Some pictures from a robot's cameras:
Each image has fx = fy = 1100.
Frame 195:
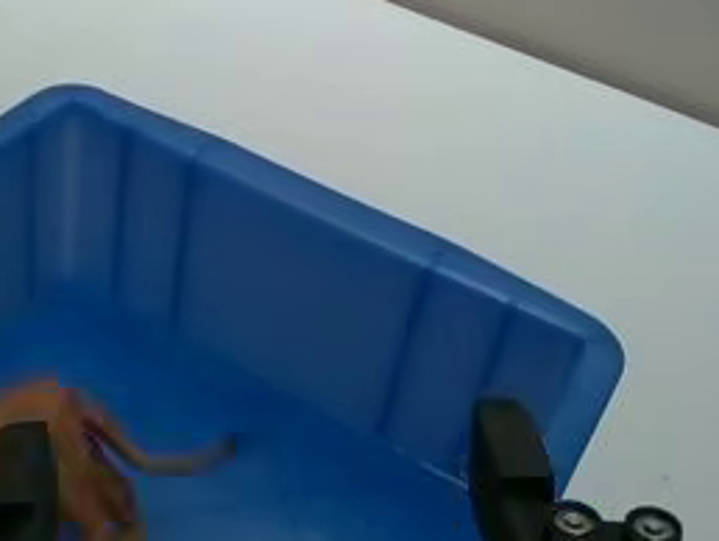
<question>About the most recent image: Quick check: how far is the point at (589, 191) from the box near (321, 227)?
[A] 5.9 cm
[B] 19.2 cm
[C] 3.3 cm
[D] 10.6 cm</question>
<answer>B</answer>
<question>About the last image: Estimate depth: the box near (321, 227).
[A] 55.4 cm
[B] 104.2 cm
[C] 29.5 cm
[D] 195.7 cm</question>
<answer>C</answer>
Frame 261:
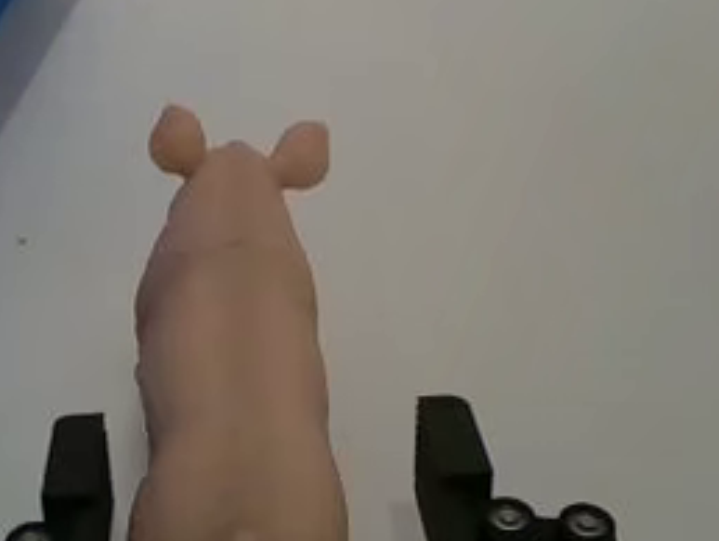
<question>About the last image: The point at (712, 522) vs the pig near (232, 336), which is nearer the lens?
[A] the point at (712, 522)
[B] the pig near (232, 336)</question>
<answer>B</answer>
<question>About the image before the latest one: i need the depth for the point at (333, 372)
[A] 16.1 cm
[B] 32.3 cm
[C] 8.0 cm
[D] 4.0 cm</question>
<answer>B</answer>
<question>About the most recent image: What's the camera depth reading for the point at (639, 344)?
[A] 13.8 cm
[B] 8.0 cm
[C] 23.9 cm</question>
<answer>C</answer>
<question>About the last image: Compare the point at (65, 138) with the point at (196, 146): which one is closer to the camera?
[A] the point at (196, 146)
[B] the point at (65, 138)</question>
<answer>A</answer>
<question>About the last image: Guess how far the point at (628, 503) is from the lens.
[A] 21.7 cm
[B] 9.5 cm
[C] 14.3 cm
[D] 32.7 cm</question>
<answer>A</answer>
